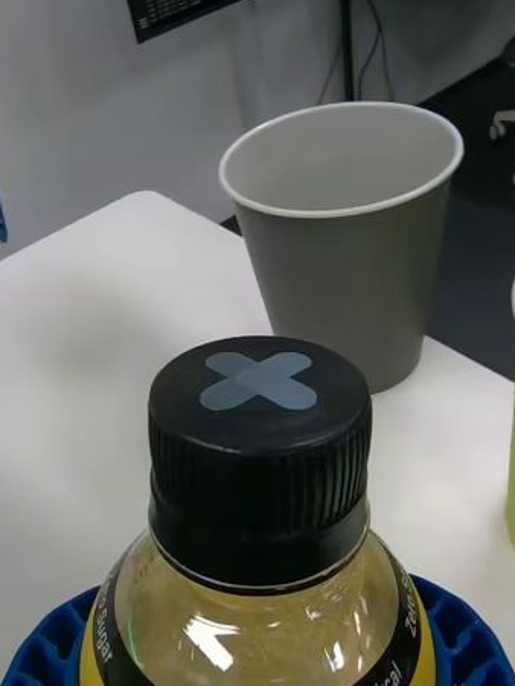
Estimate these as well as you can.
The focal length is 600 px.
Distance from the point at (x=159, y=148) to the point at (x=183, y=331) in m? 1.46 metres
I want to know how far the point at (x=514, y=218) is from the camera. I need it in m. 2.13 metres
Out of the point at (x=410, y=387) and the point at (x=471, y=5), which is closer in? the point at (x=410, y=387)
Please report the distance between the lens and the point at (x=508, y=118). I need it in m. 2.53 metres
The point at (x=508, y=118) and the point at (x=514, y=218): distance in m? 0.65 metres
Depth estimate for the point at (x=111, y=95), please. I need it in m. 1.86 metres
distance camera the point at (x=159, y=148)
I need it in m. 2.05 metres
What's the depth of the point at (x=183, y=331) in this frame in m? 0.75 metres
